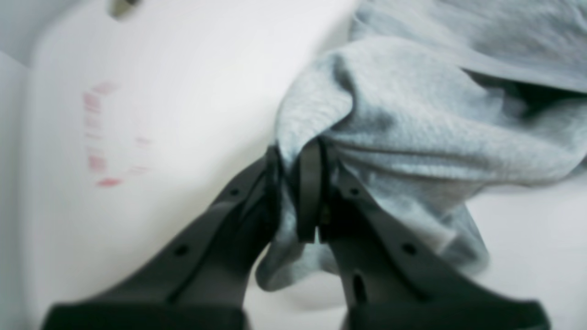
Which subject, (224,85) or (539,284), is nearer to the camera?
(539,284)

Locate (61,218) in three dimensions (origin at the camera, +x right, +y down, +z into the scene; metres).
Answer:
(-0.307, 0.066, 0.319)

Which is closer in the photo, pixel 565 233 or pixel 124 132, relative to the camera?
pixel 565 233

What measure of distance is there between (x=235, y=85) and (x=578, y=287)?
342 millimetres

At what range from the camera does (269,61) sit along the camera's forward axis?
0.290 metres

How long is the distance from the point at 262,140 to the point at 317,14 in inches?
6.39

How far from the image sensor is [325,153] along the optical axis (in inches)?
4.01

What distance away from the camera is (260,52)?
29.8 centimetres

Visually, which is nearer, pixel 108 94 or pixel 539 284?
pixel 539 284

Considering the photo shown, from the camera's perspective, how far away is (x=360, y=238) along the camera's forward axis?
0.075m

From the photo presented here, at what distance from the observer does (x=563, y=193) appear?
16.9 centimetres

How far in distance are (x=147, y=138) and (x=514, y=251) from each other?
0.380 m

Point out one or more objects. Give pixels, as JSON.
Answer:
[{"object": "T-shirt", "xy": [412, 118]}]

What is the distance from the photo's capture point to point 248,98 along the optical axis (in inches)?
11.22

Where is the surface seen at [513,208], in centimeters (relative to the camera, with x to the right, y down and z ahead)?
(15.5, 3.0, 17.7)

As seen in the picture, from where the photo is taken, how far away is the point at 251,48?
0.999ft

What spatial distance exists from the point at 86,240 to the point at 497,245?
1.366ft

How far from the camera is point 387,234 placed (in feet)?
0.218
